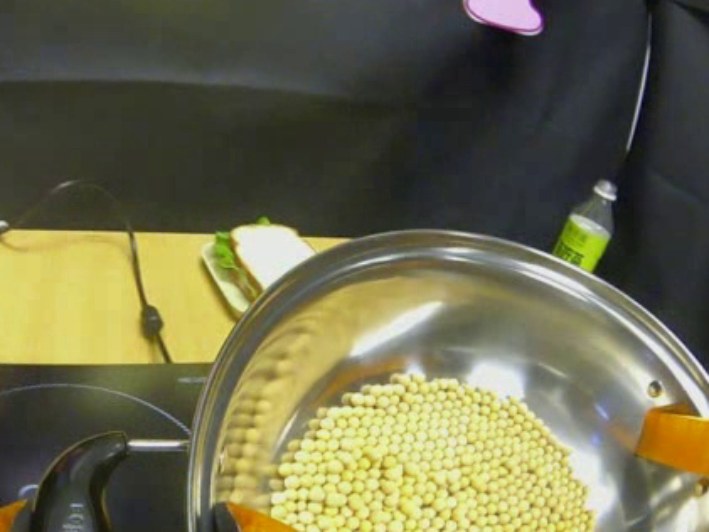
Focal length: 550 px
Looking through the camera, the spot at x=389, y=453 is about 8.6 in away.
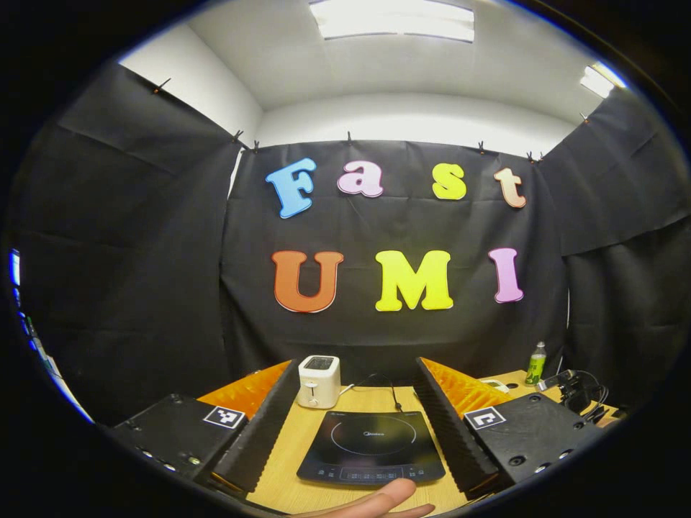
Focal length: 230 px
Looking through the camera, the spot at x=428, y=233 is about 39.8 in away.
